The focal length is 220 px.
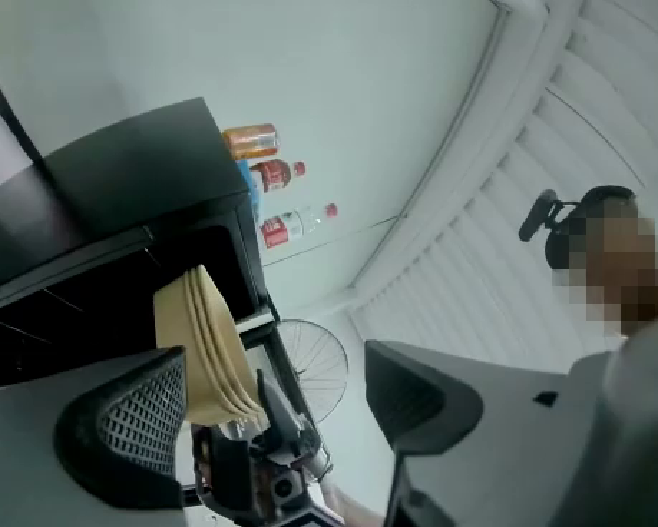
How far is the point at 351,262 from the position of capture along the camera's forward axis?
241.5 centimetres

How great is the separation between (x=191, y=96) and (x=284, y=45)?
0.33 m

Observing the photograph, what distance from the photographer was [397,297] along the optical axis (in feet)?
9.47

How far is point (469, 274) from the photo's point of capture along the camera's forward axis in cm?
191.3

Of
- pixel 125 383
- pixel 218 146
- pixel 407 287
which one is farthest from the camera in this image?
pixel 407 287

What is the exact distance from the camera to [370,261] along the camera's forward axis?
2.67 metres

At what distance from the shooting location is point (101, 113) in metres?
0.31

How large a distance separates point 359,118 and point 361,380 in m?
3.73

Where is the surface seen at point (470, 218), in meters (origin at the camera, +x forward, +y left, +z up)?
(1.728, -1.224, 0.355)

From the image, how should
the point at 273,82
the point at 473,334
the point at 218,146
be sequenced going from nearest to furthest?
the point at 218,146, the point at 273,82, the point at 473,334

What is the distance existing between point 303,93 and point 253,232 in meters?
0.69

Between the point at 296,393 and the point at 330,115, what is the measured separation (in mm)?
940

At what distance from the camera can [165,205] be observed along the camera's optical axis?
15.8cm

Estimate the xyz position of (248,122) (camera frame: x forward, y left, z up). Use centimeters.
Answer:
(61.3, 26.0, 48.5)

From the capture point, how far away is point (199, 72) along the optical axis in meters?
0.40

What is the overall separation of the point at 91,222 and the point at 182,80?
0.56m

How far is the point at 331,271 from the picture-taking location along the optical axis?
231.7 centimetres

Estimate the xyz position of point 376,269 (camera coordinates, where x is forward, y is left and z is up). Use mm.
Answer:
(2680, -578, -82)

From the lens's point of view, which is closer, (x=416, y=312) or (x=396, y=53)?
(x=396, y=53)

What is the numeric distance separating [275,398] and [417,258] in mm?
2444

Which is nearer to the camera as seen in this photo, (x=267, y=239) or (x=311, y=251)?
(x=267, y=239)

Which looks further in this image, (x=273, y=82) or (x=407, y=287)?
(x=407, y=287)

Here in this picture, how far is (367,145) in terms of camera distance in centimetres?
102.0
